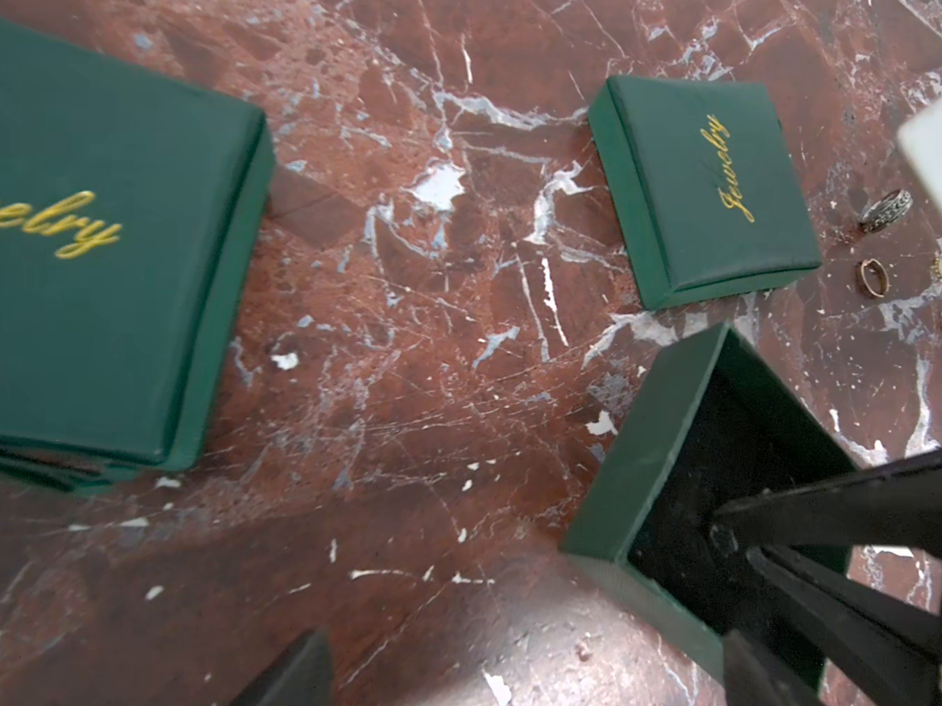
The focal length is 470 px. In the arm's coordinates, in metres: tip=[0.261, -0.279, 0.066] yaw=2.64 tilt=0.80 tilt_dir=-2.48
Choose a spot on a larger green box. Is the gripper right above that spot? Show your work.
Larger green box: pixel (48, 229)
Where the gripper would land: (465, 609)
Offset right in the image: about -0.100 m
Offset up in the image: about 0.081 m
Image right, in the arm's axes = (cos(yaw), sin(yaw)) = (cos(2.64), sin(2.64)) = (-0.877, 0.481)
Image up, in the arm's axes = (-sin(yaw), cos(yaw)) = (-0.481, -0.877)
Move = offset right * image right + offset up * image up = -0.100 * (-0.877, 0.481) + 0.081 * (-0.481, -0.877) = (0.049, -0.119) m
Target = tip + move = (0.261, -0.279) + (0.049, -0.119) = (0.310, -0.398) m
Distance to move = sqrt(0.049^2 + (-0.119)^2) = 0.129 m
Lined up (within 0.02 m)? 0.129 >= 0.02, so no
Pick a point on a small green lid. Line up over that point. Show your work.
Small green lid: pixel (705, 186)
Where the gripper would land: (465, 609)
Offset right in the image: about 0.086 m
Offset up in the image: about 0.145 m
Image right, in the arm's axes = (cos(yaw), sin(yaw)) = (cos(2.64), sin(2.64)) = (-0.877, 0.481)
Image up, in the arm's axes = (-sin(yaw), cos(yaw)) = (-0.481, -0.877)
Move = offset right * image right + offset up * image up = 0.086 * (-0.877, 0.481) + 0.145 * (-0.481, -0.877) = (-0.145, -0.086) m
Target = tip + move = (0.261, -0.279) + (-0.145, -0.086) = (0.116, -0.365) m
Distance to move = sqrt((-0.145)^2 + (-0.086)^2) = 0.169 m
Lined up before moving (within 0.02 m)? 0.169 >= 0.02, so no
